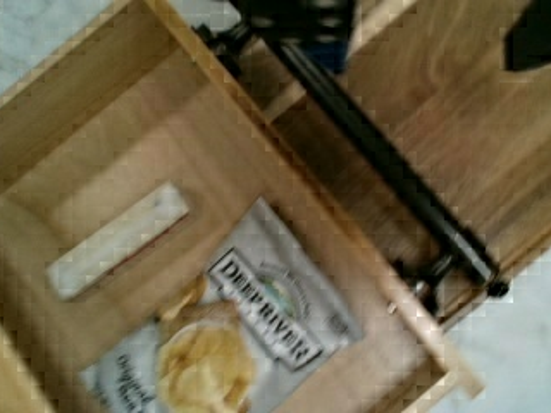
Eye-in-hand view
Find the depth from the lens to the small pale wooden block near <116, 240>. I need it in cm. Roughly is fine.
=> About 40 cm from the camera.
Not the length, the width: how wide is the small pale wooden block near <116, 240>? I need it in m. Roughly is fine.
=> Something like 0.03 m.
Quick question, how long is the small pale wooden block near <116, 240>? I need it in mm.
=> 116 mm, roughly.
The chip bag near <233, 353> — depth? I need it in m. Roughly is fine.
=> Approximately 0.38 m.
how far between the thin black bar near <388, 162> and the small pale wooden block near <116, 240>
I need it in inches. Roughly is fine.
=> About 8 in, straight-line.
